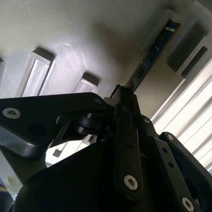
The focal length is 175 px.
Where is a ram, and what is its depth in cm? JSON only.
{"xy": [153, 53], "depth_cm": 14.9}
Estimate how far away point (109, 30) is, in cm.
15.1
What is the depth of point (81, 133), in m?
0.106
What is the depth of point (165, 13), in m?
0.130
